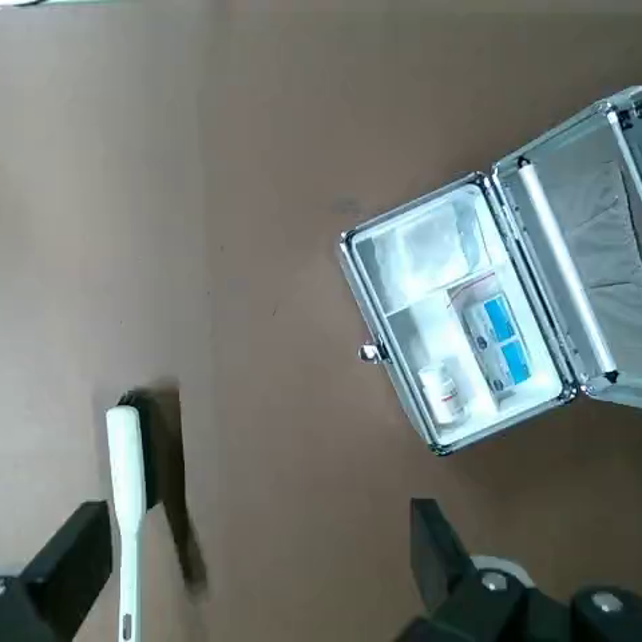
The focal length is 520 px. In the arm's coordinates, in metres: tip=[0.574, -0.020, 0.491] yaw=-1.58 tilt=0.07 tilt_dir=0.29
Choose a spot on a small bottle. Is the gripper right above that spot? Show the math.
Small bottle: pixel (443, 397)
Going straight down, the gripper lands at: (297, 350)
Offset right in the image ≈ 0.151 m
Offset up in the image ≈ -0.040 m
Image right, in the arm's axes = (cos(yaw), sin(yaw)) = (cos(-1.58), sin(-1.58)) = (-0.009, -1.000)
Image up, in the arm's axes = (-sin(yaw), cos(yaw)) = (1.000, -0.009)
Move = offset right * image right + offset up * image up = 0.151 * (-0.009, -1.000) + (-0.040) * (1.000, -0.009) = (-0.041, -0.151) m
Target = tip + move = (0.574, -0.020) + (-0.041, -0.151) = (0.533, -0.171) m
Length of the move = sqrt((-0.041)^2 + (-0.151)^2) = 0.156 m
Lined up (within 0.02 m)? 0.156 >= 0.02, so no
